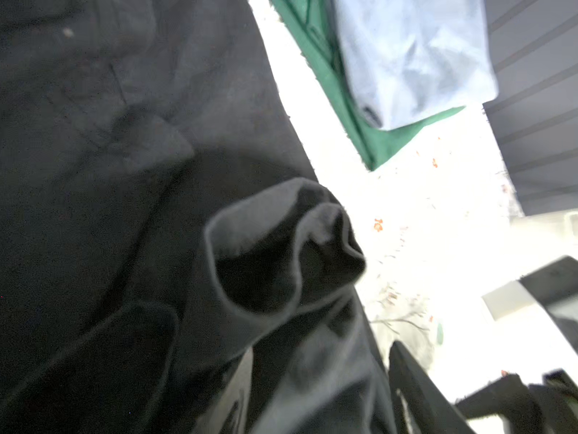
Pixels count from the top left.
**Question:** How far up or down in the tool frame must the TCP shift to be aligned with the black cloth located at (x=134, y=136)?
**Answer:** up: 7.0 centimeters

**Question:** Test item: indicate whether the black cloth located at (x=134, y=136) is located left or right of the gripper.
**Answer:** left

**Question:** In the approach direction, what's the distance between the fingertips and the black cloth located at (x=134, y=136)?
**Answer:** 4.6 centimeters

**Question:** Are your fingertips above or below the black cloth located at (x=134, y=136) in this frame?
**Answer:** below

